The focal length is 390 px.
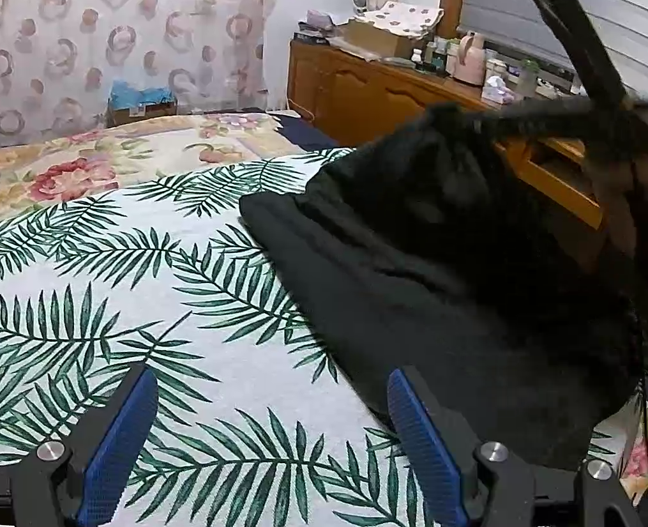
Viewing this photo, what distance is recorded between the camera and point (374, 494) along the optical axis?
17.4 centimetres

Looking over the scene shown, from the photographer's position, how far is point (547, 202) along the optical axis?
1.310 m

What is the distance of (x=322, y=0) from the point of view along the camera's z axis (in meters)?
1.915

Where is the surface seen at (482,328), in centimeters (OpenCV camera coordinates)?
(11.8, 4.6, 27.2)

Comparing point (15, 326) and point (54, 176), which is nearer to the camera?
point (15, 326)

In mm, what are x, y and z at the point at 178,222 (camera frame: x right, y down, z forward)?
(-127, -37, 330)

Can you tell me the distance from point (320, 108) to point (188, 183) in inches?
69.18

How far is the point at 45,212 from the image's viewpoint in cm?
31.2

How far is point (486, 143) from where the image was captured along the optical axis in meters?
0.270

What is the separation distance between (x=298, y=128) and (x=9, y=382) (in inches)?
52.36

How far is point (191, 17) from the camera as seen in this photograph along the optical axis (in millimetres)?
1605

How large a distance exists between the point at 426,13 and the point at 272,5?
80.4cm

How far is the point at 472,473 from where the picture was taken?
7.1 cm

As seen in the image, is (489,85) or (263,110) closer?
(489,85)

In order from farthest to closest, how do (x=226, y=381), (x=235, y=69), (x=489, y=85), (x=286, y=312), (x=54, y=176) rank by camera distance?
(x=235, y=69)
(x=489, y=85)
(x=54, y=176)
(x=286, y=312)
(x=226, y=381)

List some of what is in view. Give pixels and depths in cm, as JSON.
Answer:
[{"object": "leaf-print sheet", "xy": [129, 330], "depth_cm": 22.8}, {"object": "bed", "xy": [219, 203], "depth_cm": 36.3}, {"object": "cabinet", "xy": [366, 90], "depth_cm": 166.6}]

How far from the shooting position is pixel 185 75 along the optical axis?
1759 millimetres

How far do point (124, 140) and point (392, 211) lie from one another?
3.596 ft
